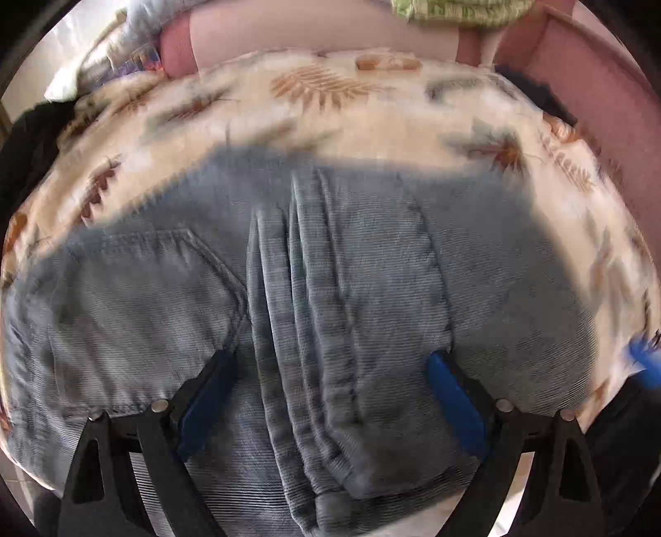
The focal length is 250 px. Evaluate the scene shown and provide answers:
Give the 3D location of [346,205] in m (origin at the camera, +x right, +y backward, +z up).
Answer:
(0.009, -0.127, 0.040)

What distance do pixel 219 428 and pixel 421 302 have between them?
10.4cm

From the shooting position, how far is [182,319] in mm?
109

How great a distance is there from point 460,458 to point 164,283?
16.4cm

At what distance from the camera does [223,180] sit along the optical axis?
149 mm

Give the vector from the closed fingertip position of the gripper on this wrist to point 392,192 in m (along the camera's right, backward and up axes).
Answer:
(0.037, -0.007, 0.087)

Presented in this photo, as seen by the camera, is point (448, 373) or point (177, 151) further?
point (177, 151)

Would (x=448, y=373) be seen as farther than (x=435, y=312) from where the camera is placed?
No

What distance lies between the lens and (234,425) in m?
0.09

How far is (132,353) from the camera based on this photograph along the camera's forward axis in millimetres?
95

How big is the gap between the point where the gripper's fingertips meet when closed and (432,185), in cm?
12.3

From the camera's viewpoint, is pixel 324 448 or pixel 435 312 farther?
pixel 435 312

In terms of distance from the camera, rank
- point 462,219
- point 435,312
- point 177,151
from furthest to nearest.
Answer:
point 177,151
point 462,219
point 435,312

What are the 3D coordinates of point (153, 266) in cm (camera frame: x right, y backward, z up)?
(-9.7, -11.7, 1.0)

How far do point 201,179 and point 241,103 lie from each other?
15.3 cm

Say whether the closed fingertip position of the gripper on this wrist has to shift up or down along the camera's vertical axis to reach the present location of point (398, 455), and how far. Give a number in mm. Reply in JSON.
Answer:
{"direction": "down", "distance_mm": 31}

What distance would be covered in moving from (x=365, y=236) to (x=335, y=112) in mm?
172

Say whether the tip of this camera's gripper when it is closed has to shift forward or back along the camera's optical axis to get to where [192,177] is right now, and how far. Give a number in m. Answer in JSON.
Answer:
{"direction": "forward", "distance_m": 0.022}

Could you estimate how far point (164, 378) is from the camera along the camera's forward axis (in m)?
0.10

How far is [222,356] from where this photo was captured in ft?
0.32

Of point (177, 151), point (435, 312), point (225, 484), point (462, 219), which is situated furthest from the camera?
point (177, 151)

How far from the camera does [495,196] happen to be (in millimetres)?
160

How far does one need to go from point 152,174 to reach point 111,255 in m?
0.11

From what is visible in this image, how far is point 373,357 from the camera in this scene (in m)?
0.10

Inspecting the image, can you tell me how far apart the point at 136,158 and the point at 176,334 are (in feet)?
0.72

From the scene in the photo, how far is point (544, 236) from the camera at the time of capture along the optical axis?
0.15m

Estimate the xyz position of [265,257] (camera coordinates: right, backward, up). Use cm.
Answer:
(-3.0, -11.9, 1.3)
